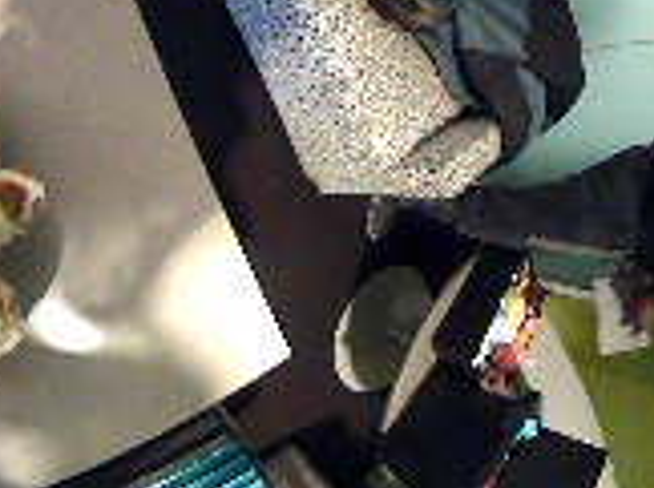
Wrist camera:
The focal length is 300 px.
The spot at pixel (x=377, y=393) or the spot at pixel (x=195, y=131): which one is nearer the camera?

the spot at pixel (x=195, y=131)

For the spot at pixel (x=365, y=393) and the spot at pixel (x=256, y=127), which is farther from the camera?

the spot at pixel (x=365, y=393)

What's the distance from my viewpoint to the spot at pixel (x=413, y=445), in centimetres? Roughly is fine.

71 centimetres

Estimate the camera's range to the spot at pixel (x=526, y=352). In centimetres, please. Roughly is fine.

88 centimetres

How long would a straight line from the spot at pixel (x=365, y=393) to the spot at pixel (x=526, y=352) be, in centimetres? Roughly is fine.

84 centimetres

Next, the distance between the spot at pixel (x=377, y=393) and the spot at pixel (x=417, y=42). In centimetres, please. Roughly is fine.

154 centimetres

